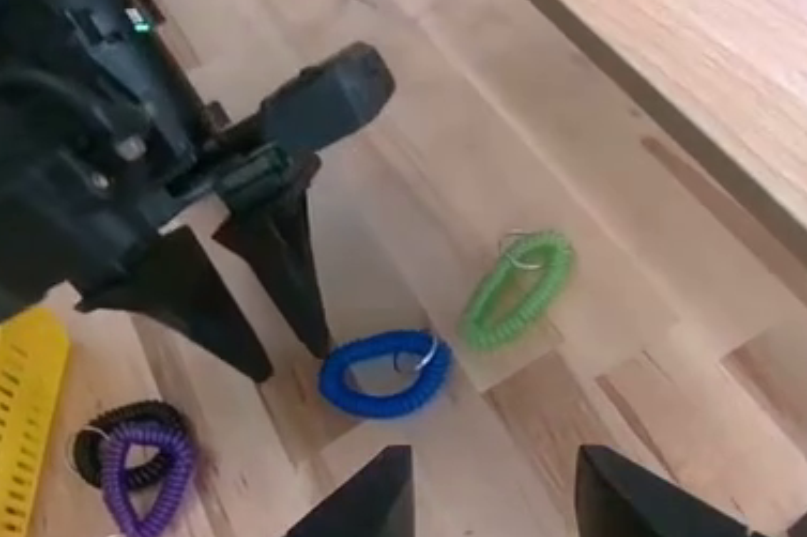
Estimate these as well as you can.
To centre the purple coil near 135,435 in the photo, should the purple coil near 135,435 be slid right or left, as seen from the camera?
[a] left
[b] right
[b] right
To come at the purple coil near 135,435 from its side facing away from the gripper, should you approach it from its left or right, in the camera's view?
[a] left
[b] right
[a] left
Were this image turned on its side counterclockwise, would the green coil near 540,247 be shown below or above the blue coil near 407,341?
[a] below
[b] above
[b] above
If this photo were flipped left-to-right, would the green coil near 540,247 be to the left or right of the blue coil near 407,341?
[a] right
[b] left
[b] left
